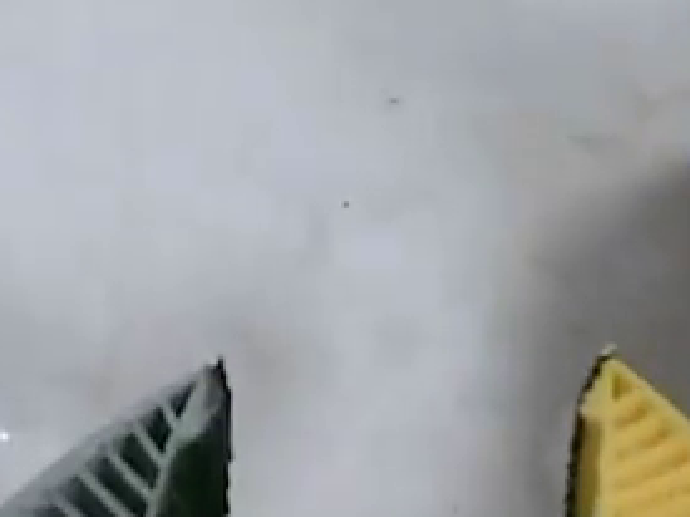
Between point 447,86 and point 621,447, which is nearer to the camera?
point 621,447

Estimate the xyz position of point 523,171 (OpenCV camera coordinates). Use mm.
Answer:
(30, -15, 193)

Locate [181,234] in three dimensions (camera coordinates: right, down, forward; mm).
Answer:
(-27, -4, 188)

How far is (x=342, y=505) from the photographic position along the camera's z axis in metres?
0.17

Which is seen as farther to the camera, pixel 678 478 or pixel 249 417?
pixel 249 417

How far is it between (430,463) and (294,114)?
0.06m

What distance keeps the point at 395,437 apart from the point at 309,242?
3.5 cm

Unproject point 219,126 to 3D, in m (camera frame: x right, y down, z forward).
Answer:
(-0.022, -0.023, 0.195)

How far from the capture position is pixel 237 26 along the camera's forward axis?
0.661 ft

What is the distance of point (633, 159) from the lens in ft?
0.64

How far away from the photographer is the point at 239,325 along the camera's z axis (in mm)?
183

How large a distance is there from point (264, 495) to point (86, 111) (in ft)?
0.24

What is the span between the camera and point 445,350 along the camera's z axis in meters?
0.18

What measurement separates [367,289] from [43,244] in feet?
0.18

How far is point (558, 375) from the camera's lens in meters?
0.18

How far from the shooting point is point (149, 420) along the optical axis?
0.12 meters

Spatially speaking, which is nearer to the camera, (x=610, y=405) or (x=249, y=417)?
(x=610, y=405)

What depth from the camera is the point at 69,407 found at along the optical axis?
17.8 cm

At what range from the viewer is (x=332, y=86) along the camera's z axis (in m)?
0.20

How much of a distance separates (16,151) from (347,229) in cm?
5.8

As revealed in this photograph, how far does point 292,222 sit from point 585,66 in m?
0.06
